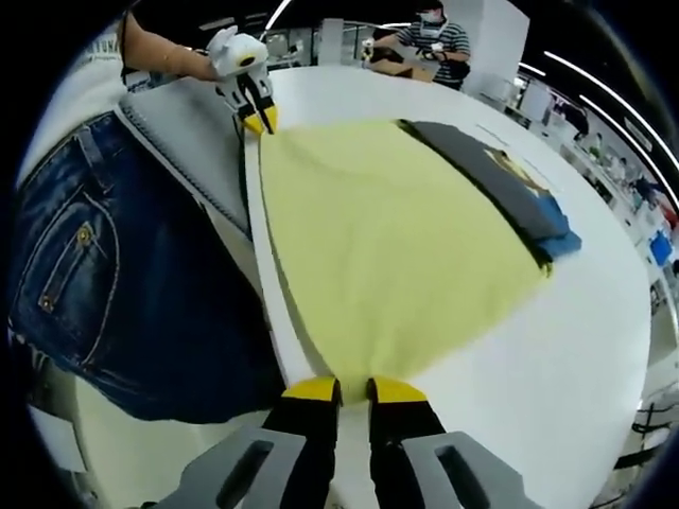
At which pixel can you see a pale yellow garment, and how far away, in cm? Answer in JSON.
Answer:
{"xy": [393, 233], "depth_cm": 17.0}

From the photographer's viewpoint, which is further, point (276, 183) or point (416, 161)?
point (416, 161)

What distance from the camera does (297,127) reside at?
294mm

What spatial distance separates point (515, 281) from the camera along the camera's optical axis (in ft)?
0.50

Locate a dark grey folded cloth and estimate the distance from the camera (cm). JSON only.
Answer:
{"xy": [493, 180], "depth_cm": 24.1}

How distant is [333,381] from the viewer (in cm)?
9.9

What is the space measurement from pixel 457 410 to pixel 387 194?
182 mm

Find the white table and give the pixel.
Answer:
[584, 350]

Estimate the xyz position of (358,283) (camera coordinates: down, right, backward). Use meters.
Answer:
(0.007, 0.005, -0.142)

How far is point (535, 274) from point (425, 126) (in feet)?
0.98

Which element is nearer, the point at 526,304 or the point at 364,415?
the point at 364,415

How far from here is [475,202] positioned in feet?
0.68

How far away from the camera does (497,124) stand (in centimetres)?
51.4

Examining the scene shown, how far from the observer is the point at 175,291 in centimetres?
13.7

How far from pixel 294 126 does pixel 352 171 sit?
0.596 feet

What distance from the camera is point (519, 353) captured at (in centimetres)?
11.7

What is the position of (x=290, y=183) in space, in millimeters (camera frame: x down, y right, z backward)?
(-87, -60, -203)

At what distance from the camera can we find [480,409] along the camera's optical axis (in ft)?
0.33

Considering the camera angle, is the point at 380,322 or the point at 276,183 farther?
the point at 276,183

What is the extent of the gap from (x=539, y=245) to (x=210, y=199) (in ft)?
1.05
